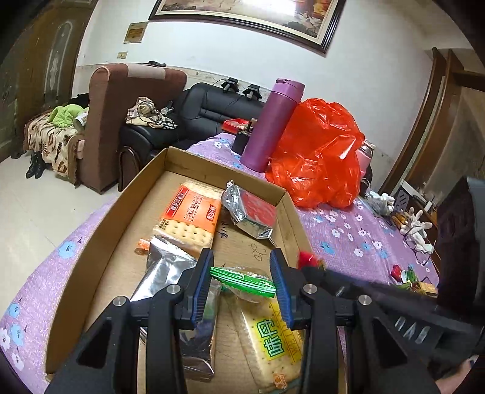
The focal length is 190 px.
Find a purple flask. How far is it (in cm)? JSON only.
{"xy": [273, 127], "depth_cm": 36.4}
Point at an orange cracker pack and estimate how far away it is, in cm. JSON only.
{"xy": [189, 217], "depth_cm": 18.4}
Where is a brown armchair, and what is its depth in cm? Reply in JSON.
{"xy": [121, 115], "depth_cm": 93.6}
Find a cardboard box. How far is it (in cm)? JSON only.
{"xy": [130, 197], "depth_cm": 17.0}
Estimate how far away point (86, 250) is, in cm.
9.7
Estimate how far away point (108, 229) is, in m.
0.13
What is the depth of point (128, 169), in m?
1.12
